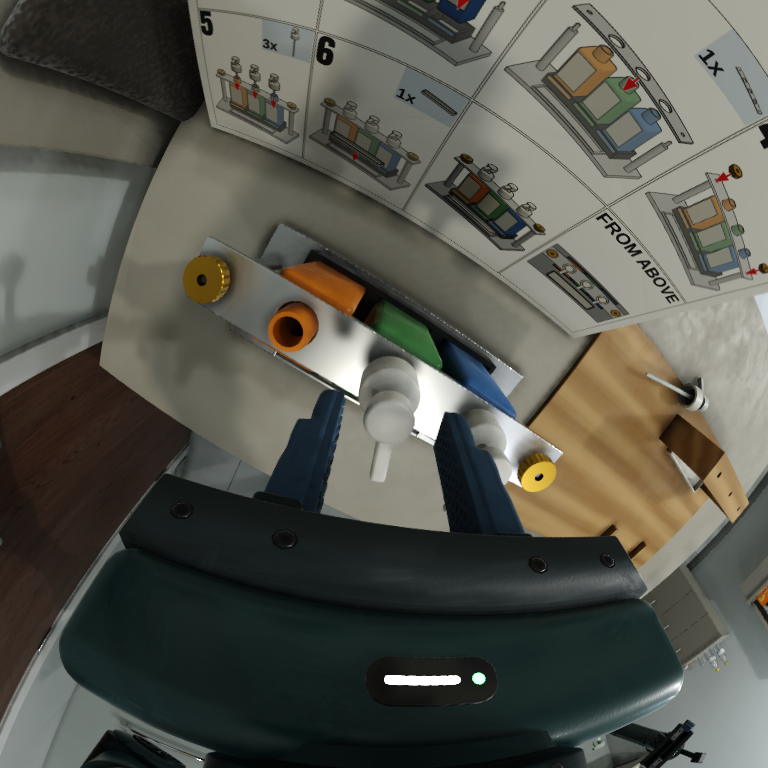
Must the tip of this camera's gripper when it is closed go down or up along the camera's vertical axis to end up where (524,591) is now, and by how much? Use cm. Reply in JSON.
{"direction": "down", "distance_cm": 2.2}

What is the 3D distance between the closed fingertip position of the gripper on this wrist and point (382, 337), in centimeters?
5.7

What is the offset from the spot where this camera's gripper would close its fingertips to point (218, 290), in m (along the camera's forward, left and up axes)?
(0.012, 0.093, 0.067)

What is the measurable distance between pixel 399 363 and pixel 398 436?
1.69 inches

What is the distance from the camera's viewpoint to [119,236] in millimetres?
344

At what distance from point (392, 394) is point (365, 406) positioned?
0.029 metres

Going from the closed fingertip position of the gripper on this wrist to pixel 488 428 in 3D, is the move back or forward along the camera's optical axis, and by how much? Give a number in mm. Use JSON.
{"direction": "forward", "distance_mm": 34}

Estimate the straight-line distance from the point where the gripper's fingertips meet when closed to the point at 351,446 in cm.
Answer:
22.4

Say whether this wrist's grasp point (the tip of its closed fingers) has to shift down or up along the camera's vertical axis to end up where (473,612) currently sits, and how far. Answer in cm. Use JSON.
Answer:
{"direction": "down", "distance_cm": 2.2}

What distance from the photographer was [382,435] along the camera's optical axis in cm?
15.3

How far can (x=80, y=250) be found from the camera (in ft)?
0.923

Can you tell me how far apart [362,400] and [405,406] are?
0.114 ft

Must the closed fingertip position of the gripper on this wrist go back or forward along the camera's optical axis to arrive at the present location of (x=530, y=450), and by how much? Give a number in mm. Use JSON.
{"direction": "forward", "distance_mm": 66}

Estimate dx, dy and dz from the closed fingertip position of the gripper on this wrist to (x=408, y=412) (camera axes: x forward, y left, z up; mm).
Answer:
(-4, -8, 4)

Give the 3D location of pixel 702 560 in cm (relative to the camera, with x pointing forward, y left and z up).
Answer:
(172.9, -281.6, -156.1)

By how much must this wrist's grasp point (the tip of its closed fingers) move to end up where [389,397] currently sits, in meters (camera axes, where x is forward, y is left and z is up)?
(-0.003, 0.001, 0.011)

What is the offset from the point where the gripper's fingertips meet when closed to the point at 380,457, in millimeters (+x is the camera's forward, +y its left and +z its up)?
(7, 5, -19)

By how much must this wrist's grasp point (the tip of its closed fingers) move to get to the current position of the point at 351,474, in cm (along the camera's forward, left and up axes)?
(22.9, 4.1, -8.8)

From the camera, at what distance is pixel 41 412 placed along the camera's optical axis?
0.324m

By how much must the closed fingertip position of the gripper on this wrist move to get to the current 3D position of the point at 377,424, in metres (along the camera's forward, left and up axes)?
(-0.001, 0.006, -0.002)
